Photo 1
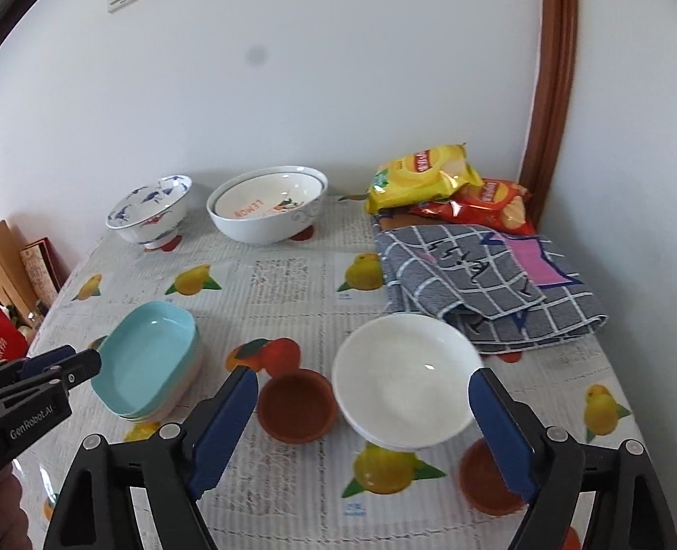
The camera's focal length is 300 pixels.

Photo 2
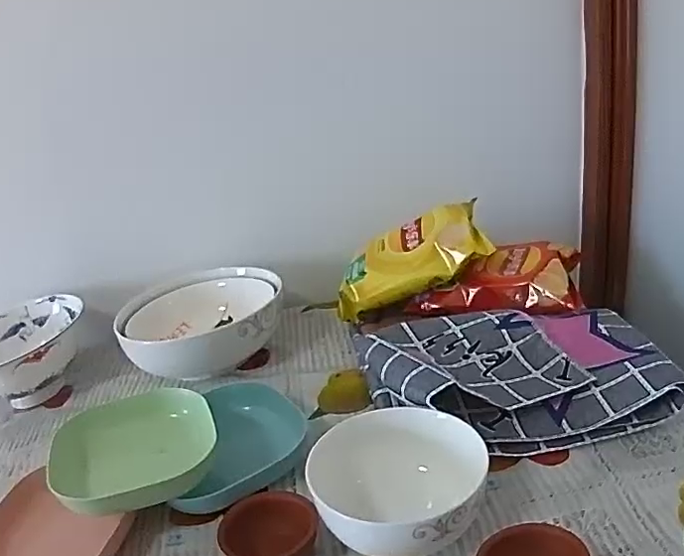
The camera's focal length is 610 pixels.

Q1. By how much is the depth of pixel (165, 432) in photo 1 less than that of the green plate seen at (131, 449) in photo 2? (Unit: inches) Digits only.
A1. 16.5

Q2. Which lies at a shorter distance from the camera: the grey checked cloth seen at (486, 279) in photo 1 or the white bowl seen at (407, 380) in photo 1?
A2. white bowl

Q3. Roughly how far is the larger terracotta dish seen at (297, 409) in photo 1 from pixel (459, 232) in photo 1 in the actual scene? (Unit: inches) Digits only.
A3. 11.6

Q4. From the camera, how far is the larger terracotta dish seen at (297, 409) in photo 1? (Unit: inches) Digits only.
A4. 9.8

